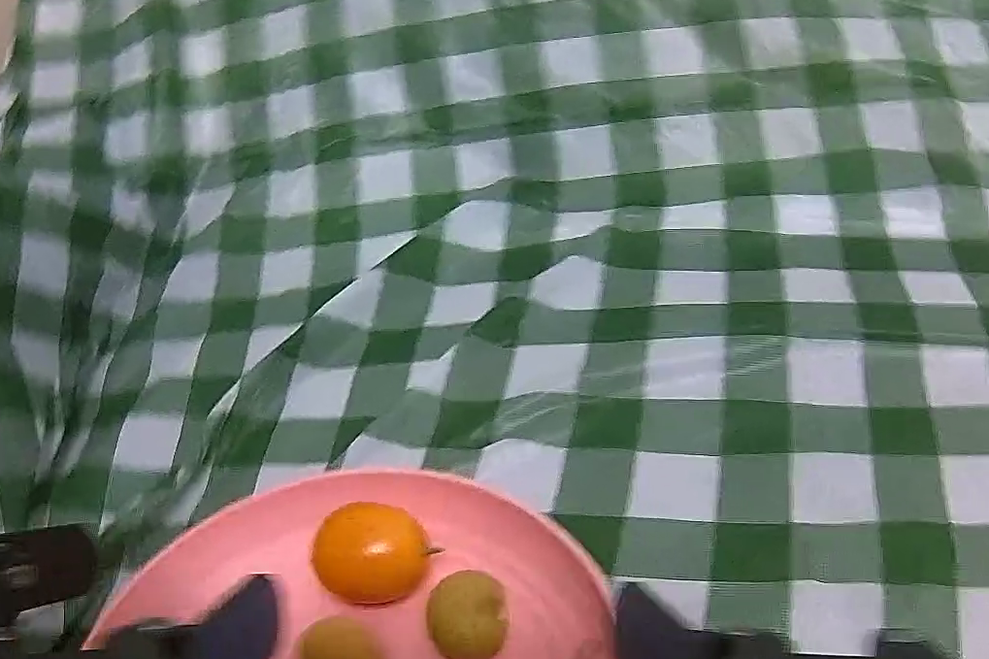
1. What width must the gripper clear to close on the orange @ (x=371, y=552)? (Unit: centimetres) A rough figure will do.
4 cm.
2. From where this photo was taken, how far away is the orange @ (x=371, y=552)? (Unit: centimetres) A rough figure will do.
24 cm.
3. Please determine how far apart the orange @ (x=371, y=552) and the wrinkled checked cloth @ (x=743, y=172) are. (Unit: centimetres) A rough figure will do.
29 cm.
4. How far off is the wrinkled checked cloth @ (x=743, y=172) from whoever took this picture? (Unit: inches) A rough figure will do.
14 in.
